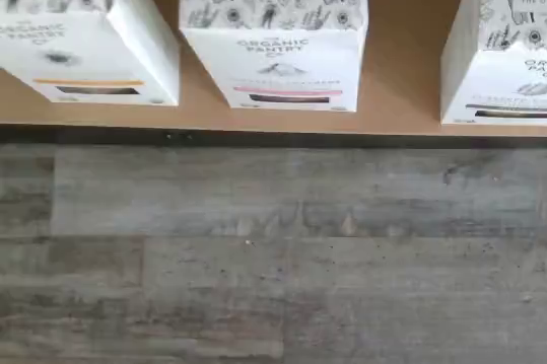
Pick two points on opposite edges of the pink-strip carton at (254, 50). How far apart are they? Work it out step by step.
Physical size ≈ 12.2 cm
Edges: (193, 50), (363, 50)
Size in pixels = 363 - 193 = 170 px
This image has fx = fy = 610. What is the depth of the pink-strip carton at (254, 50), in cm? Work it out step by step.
Depth = focal length · physical size / size in pixels = 610 · 12.2 / 170 = 43.8 cm
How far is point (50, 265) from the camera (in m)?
0.64
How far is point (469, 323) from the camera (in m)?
0.63
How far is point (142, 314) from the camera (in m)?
0.64
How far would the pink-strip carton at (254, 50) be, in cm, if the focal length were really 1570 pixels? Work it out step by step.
Depth = focal length · physical size / size in pixels = 1570 · 12.2 / 170 = 112.7 cm
